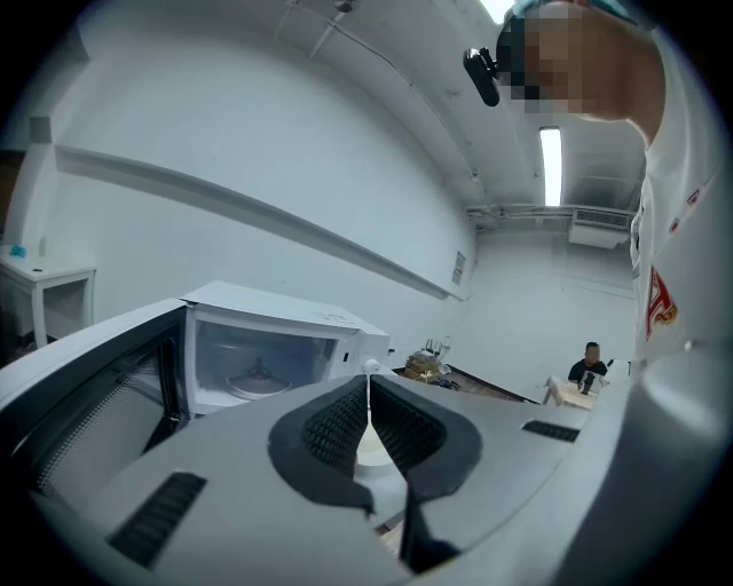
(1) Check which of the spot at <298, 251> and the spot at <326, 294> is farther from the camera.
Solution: the spot at <326, 294>
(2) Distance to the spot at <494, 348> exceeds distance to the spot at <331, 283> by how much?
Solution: 3.6 ft
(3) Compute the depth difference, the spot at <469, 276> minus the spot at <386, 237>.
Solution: 4.8 ft
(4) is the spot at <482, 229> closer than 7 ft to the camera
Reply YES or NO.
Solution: NO
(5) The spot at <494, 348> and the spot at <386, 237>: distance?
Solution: 9.2 ft
